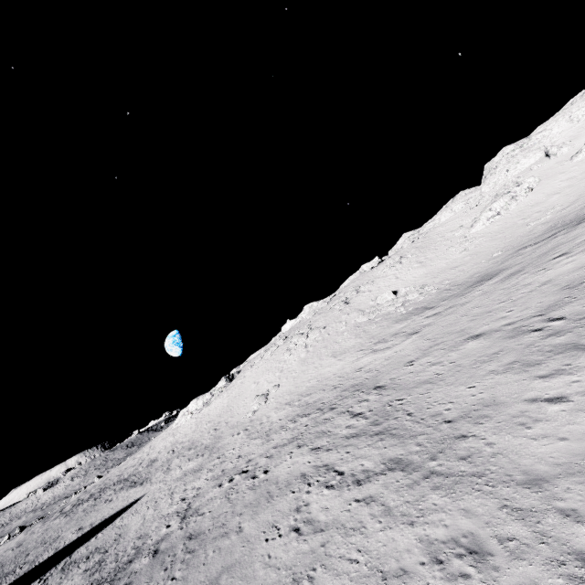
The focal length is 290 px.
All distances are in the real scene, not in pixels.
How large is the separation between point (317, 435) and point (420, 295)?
24.4 m

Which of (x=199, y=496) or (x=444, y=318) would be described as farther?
(x=444, y=318)

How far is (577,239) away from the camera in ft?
71.4

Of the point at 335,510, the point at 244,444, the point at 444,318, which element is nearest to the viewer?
the point at 335,510

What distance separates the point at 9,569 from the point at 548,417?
44.3 m

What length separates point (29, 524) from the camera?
74.2 metres

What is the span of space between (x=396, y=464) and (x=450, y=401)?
393 centimetres

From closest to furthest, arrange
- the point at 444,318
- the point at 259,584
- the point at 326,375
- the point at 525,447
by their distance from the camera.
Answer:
the point at 525,447 < the point at 259,584 < the point at 444,318 < the point at 326,375

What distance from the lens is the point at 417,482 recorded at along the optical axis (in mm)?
9914

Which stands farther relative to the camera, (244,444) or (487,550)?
(244,444)

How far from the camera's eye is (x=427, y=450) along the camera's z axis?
11.1 meters

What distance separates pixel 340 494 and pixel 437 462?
13.0 feet

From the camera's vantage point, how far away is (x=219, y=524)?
48.3ft

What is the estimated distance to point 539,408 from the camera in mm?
9938

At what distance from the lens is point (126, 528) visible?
77.1 ft

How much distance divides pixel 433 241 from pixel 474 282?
24152 mm

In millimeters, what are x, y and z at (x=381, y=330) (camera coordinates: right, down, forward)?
(10064, 4284, 33031)

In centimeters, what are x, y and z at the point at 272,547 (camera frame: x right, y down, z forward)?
(-73, 943, 1084)

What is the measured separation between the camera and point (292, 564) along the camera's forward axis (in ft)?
31.2

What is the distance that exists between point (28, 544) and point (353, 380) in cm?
4008

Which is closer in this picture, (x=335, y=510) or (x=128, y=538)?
(x=335, y=510)

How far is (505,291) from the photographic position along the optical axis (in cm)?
2116

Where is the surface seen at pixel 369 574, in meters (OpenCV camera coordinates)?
(2.07, 7.57, 7.85)
